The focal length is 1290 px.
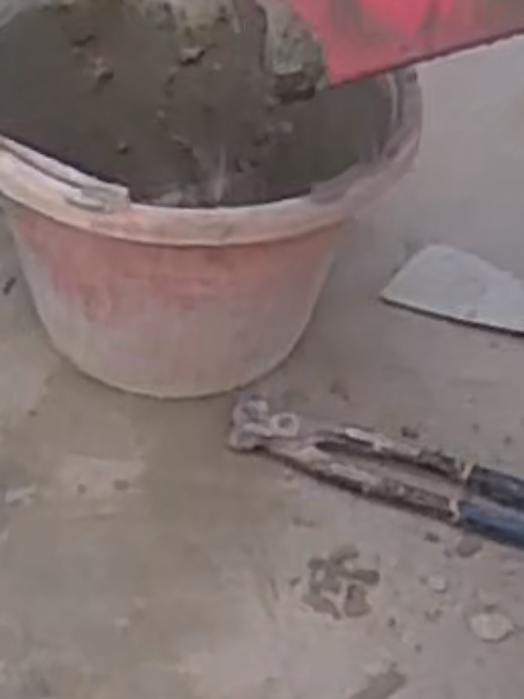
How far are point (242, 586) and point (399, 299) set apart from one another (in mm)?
233

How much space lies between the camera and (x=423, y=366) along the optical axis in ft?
2.482

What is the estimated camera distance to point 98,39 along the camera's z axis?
74.2 centimetres

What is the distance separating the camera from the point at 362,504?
0.665 m

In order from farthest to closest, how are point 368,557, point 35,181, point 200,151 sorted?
point 200,151 > point 368,557 > point 35,181

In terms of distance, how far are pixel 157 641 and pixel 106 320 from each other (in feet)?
0.541

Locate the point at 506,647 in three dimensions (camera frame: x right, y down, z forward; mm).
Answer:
(113, 138, 613)

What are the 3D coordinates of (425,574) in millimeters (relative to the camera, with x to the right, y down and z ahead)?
(79, 109, 642)

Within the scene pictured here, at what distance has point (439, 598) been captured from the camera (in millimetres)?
631

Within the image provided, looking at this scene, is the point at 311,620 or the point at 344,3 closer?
the point at 344,3

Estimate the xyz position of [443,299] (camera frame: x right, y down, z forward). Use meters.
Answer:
(0.108, -0.030, 0.784)

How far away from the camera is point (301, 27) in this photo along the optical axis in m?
0.397

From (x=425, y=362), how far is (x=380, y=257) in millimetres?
89

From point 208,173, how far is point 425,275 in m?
0.148

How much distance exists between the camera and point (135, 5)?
743 mm

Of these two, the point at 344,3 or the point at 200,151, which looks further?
the point at 200,151

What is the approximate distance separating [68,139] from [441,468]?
11.61 inches

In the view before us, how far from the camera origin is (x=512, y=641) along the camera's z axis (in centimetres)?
61.5

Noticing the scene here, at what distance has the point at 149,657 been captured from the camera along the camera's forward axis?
591mm

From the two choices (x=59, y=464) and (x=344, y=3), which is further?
(x=59, y=464)

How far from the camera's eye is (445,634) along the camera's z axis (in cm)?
61.5

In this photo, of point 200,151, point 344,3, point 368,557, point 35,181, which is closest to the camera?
point 344,3

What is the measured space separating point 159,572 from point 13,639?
77mm
